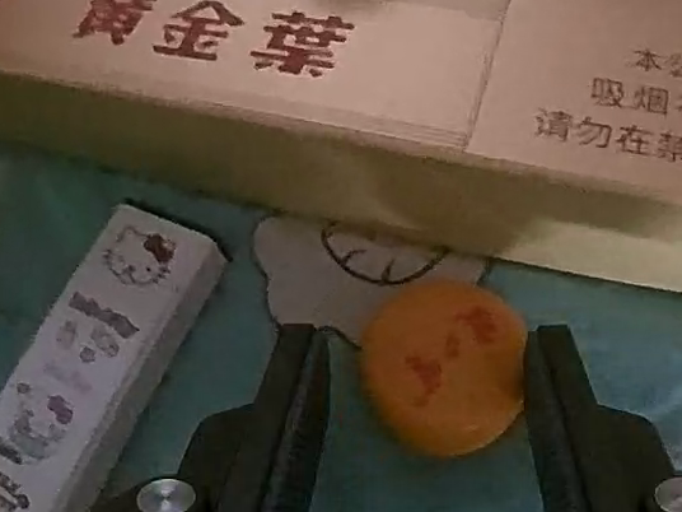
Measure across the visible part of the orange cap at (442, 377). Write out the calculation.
Actual size ≈ 3.1 cm
Edges: (442, 278), (442, 459)
Apparent size = 459 - 278 = 181 px
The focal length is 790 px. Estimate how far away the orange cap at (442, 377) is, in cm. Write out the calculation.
Distance from the camera = focal length * actual size / apparent size = 790 * 3.1 / 181 = 13.5 cm
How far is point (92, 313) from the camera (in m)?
0.14
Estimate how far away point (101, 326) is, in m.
0.14
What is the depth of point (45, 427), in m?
0.12
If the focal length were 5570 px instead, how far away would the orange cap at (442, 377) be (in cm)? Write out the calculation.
Distance from the camera = focal length * actual size / apparent size = 5570 * 3.1 / 181 = 95.4 cm
